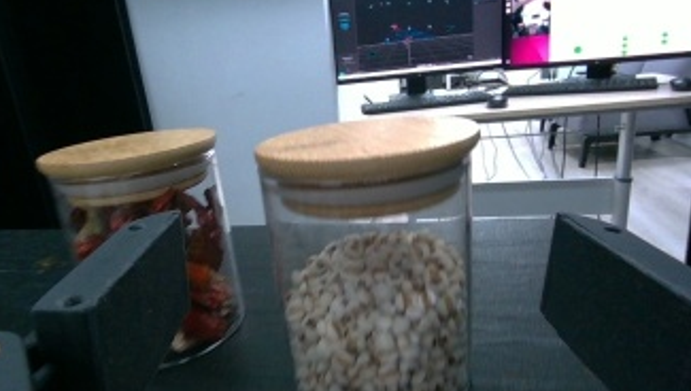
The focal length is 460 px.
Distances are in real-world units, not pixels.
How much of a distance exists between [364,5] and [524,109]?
2.217 ft

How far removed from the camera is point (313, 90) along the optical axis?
167.3cm

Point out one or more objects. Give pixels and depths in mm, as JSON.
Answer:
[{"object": "bean jar", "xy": [366, 275], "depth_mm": 123}]

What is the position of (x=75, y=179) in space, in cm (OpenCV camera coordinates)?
(-9.2, -0.5, 15.4)

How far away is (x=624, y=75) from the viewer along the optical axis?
1588 mm

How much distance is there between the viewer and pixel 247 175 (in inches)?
68.86

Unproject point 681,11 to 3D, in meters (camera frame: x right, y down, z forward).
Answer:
(1.012, -0.554, 1.459)

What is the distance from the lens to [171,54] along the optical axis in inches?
64.08

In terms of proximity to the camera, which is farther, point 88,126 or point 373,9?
point 373,9

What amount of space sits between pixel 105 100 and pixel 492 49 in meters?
1.293

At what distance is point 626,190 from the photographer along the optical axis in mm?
1662

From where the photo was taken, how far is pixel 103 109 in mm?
1342

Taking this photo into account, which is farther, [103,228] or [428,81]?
[428,81]

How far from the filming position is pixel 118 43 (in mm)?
1308

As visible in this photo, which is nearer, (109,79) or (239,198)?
(109,79)

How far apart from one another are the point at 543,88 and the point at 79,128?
1464 mm

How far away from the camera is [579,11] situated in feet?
5.104

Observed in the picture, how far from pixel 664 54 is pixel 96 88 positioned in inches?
68.34
